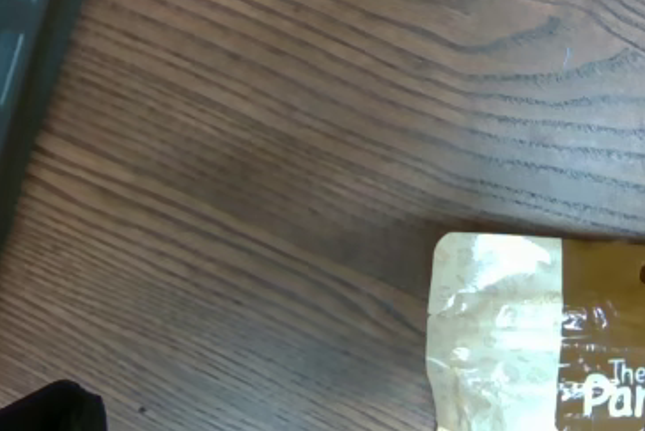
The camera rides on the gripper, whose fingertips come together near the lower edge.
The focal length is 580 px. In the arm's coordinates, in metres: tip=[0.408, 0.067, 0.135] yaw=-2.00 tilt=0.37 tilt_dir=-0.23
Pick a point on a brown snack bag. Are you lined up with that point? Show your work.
Brown snack bag: at (580, 325)
Where the gripper would land: (389, 262)
Gap right in the picture: about 0.065 m
Gap up in the picture: about -0.012 m
Picture right, in the arm's axes = (cos(yaw), sin(yaw)) = (cos(-2.00), sin(-2.00)) = (-0.416, -0.909)
Picture up, in the arm's axes = (-sin(yaw), cos(yaw)) = (0.909, -0.416)
Move = gap right * picture right + gap up * picture up = 0.065 * (-0.416, -0.909) + (-0.012) * (0.909, -0.416) = (-0.038, -0.054) m
Target = tip + move = (0.408, 0.067) + (-0.038, -0.054) = (0.370, 0.013) m
Length of the move = sqrt((-0.038)^2 + (-0.054)^2) = 0.066 m
Lined up (within 0.02 m)? 0.066 >= 0.02, so no
